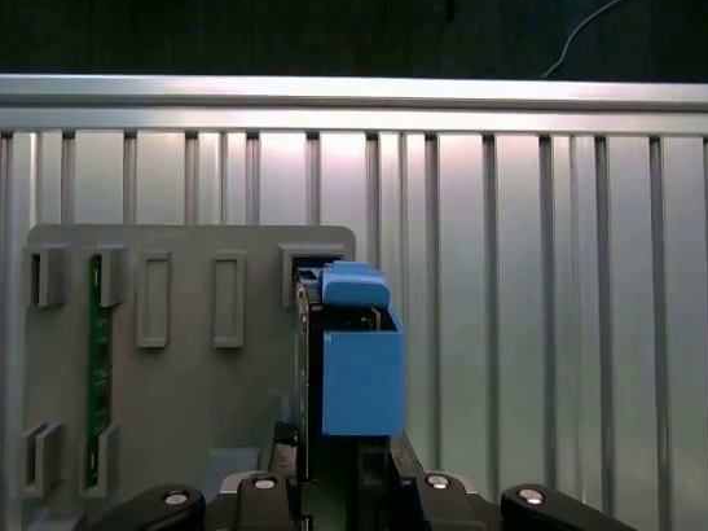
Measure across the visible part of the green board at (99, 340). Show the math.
Physical size ≈ 13.4 cm
Opposite edges: (96, 485), (101, 257)
Apparent size = sqrt((101 - 96)^2 + (485 - 257)^2) = 228 px
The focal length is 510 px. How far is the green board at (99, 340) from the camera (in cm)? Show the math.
Distance = focal length * physical size / apparent size = 510 * 13.4 / 228 = 30.0 cm
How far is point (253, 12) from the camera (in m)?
1.169
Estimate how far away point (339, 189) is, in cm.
33.8
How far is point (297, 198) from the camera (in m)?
0.336
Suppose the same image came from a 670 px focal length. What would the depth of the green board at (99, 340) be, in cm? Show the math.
Distance = focal length * physical size / apparent size = 670 * 13.4 / 228 = 39.4 cm
